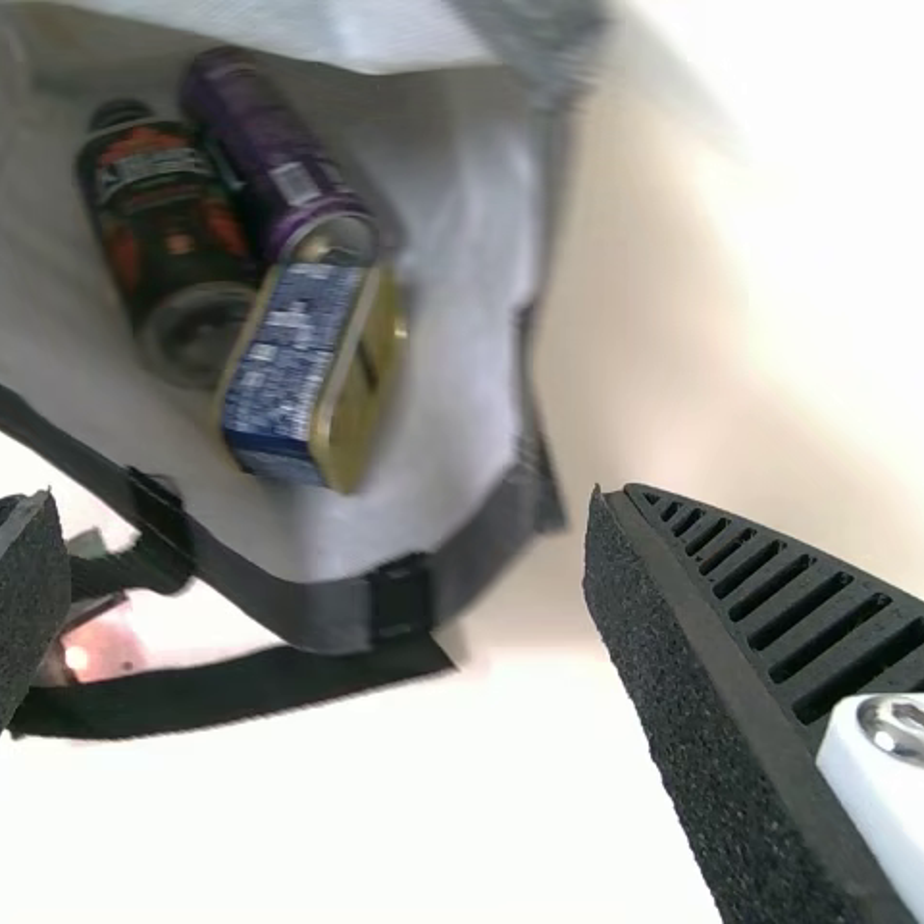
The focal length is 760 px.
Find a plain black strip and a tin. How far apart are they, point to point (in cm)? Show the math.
Plain black strip: pixel (270, 682), depth ≈ 29.0 cm
Tin: pixel (322, 345), depth ≈ 29.9 cm
Gap in the image plane ≈ 13.2 cm
Depth gap = 29.9 - 29.0 = 0.9 cm
Straight-line distance = √(gap in the image plane² + depth gap²) = √(13.2² + 0.9²) = 13.2 cm
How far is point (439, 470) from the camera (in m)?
0.326
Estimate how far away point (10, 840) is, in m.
0.271
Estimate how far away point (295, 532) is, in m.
0.315
